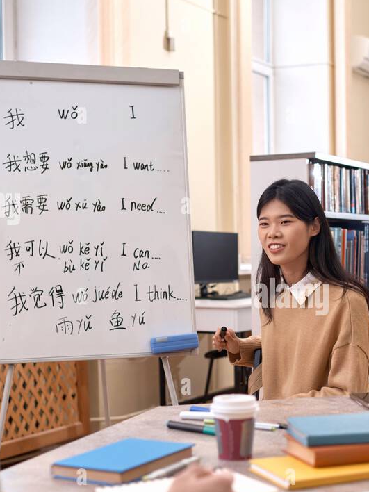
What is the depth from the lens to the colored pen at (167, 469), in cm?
132.8
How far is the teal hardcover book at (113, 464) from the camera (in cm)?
135.4
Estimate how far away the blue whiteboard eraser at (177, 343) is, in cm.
284.2
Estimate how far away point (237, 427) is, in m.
1.431
